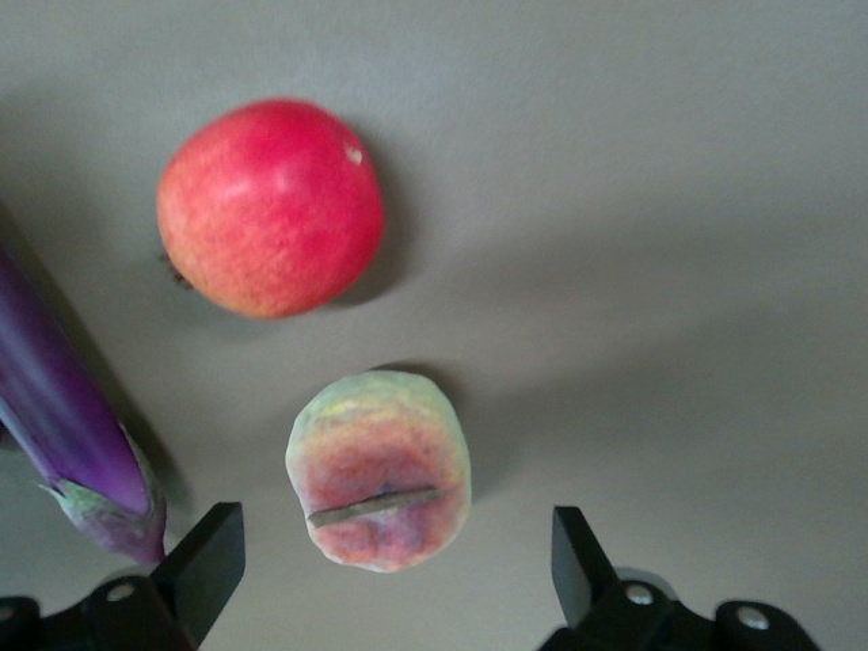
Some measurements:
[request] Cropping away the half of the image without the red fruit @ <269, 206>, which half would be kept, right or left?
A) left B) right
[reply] A)
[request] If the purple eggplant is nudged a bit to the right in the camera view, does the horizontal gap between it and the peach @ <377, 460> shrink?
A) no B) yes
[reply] B)
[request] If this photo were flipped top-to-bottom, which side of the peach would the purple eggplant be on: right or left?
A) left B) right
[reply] A)
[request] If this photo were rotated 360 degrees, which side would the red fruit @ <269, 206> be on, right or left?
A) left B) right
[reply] A)
